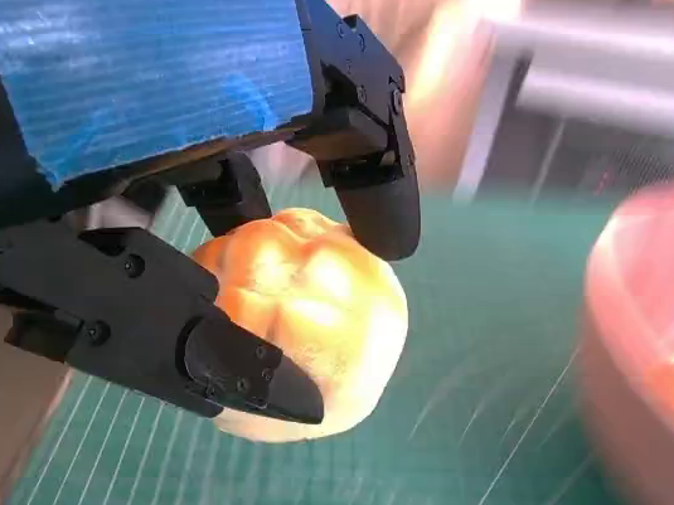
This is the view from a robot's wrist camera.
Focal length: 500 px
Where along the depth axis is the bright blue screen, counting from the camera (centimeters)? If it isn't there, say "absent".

absent

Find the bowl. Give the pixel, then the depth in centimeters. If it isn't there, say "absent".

<654, 370>, 15.0 centimeters

